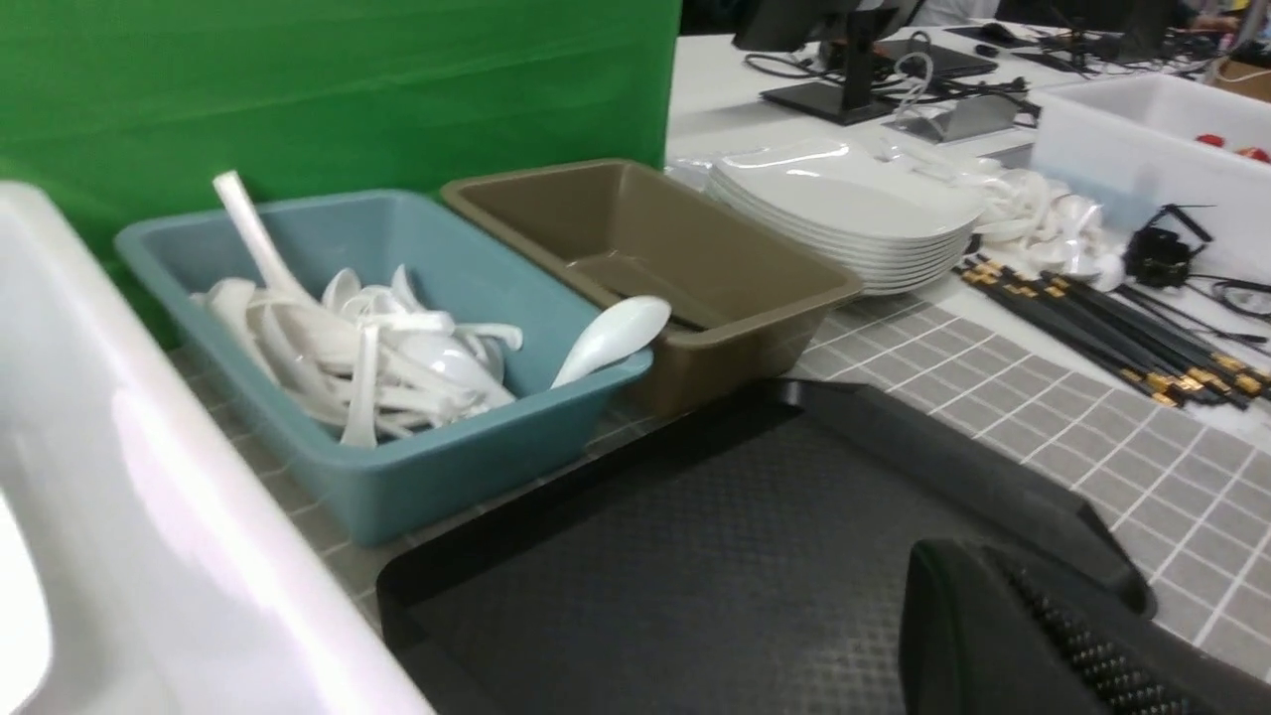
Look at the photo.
Q: Were the white tub @ column 210, row 624 exchanged with an item placed at the very middle of the picture, in which direction, right or left, would the white tub @ column 210, row 624 be carried?
A: right
Q: If this photo were flipped top to bottom, which half would the part of the white tub @ column 210, row 624 appear in, left or right?
A: left
